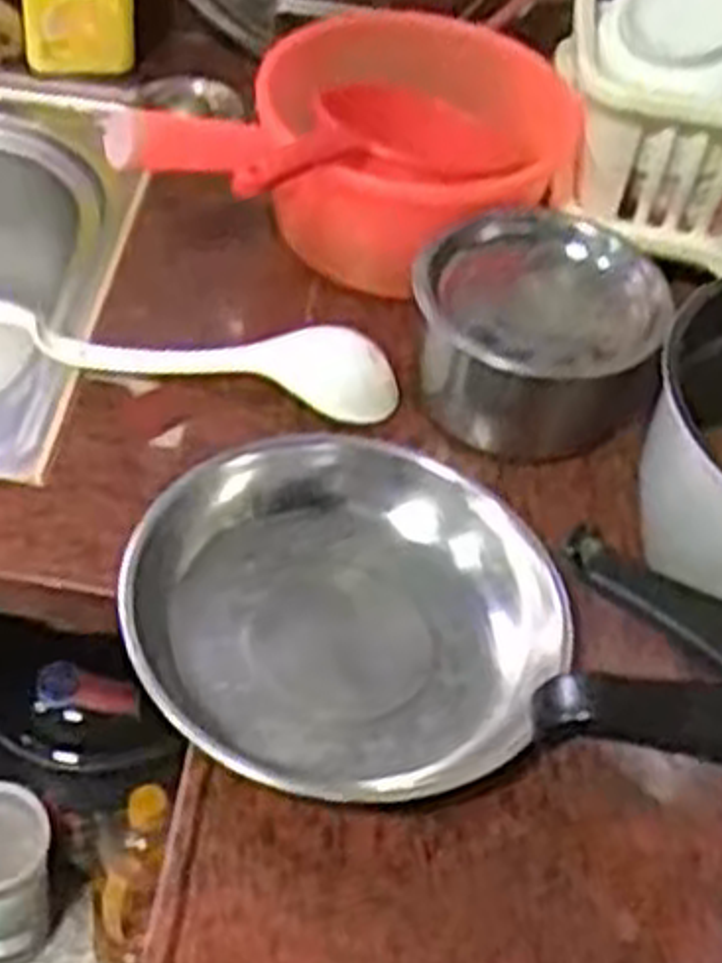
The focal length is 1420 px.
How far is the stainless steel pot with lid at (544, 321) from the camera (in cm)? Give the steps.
Endpoints: (415, 304), (674, 304)
True size ≈ 16.5 cm
Apparent size = 674 − 415 = 259 px
Distance = focal length × true size / apparent size = 1420 × 16.5 / 259 = 90.5 cm
